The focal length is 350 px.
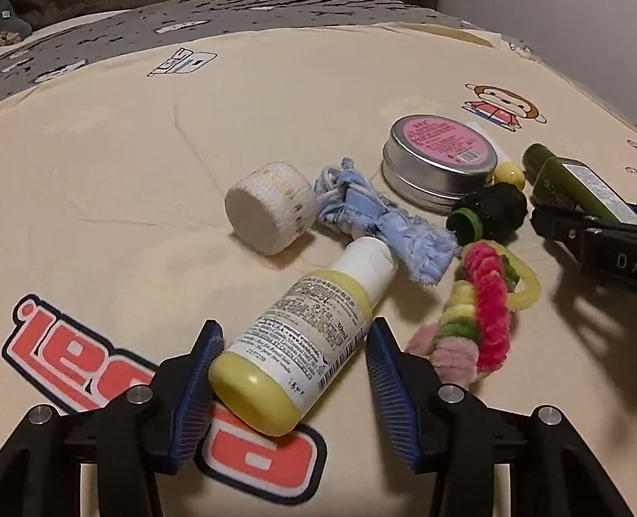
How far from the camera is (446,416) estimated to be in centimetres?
7.0

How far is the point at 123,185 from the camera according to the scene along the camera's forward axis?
181 millimetres

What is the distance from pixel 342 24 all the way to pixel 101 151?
1.480 ft

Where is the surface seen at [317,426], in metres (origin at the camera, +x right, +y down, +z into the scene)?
(0.000, 0.054, 0.104)

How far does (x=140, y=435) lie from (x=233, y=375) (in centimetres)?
3.4

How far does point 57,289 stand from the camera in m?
0.128

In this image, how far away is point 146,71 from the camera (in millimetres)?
312

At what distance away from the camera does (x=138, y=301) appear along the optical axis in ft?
0.426

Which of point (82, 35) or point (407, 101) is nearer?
point (407, 101)

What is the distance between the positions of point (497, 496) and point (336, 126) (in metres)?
0.232

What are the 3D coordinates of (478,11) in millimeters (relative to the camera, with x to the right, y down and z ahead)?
(797, -1169, 1249)

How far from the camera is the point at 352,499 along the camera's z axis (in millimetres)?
88

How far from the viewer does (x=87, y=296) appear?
12.8 centimetres

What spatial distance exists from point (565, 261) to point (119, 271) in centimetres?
22.5

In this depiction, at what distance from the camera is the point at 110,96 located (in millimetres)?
273

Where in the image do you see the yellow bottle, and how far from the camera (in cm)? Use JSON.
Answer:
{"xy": [305, 334], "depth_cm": 9.9}

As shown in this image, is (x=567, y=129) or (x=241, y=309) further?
(x=567, y=129)

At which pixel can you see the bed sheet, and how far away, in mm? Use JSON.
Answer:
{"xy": [97, 169], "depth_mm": 191}

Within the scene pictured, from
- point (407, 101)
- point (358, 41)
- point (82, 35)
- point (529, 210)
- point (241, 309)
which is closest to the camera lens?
point (241, 309)
